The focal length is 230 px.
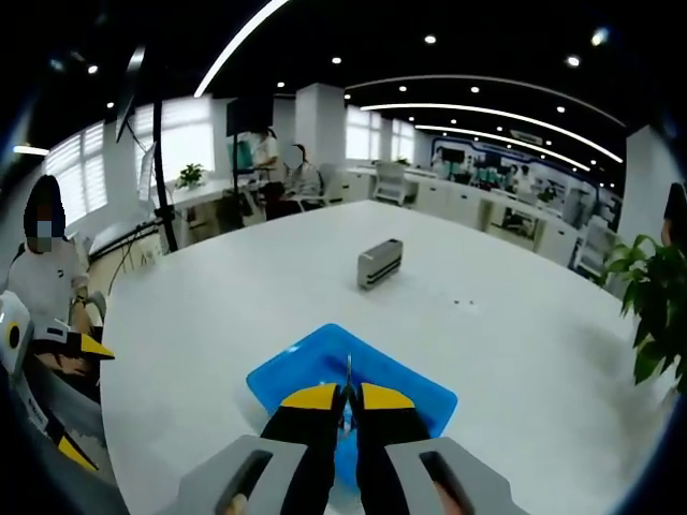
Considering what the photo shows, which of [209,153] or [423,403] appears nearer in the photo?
[423,403]

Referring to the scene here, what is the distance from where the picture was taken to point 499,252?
614 millimetres

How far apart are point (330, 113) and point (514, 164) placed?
14.417 feet

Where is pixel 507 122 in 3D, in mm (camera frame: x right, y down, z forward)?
(3711, -3512, 3315)

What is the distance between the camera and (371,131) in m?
5.143

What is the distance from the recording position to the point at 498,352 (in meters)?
0.273

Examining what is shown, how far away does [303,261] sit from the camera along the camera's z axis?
510 millimetres

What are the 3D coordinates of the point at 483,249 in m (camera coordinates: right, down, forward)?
(0.439, -0.082, 0.627)

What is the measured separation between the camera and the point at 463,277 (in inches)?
18.47

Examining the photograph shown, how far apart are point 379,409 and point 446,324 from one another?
11.76 inches

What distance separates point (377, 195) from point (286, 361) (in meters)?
3.035

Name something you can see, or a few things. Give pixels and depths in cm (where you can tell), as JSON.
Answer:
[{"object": "container", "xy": [302, 376], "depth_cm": 24.3}, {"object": "tweezers", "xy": [349, 373]}]

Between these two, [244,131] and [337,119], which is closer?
[244,131]

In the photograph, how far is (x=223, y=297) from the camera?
0.375 metres

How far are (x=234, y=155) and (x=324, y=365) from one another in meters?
1.778

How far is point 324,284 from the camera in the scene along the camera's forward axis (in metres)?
0.427

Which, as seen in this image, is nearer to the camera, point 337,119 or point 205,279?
point 205,279

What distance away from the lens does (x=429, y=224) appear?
31.86 inches
